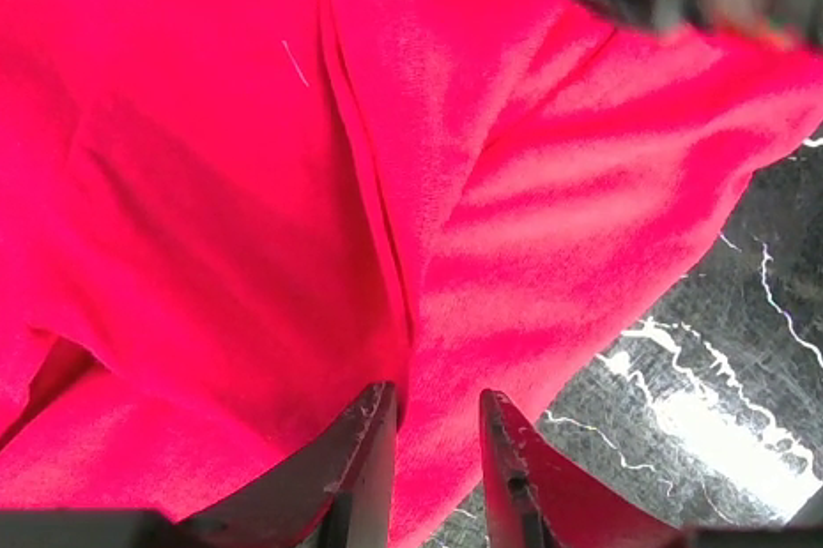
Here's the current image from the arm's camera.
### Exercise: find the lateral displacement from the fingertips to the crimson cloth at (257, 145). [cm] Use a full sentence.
The left/right gap between the gripper fingers and the crimson cloth at (257, 145) measures 4.1 centimetres to the left.

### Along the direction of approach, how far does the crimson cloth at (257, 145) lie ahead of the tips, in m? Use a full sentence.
The fingertips would draw level with the crimson cloth at (257, 145) after a forward move of 0.046 metres.

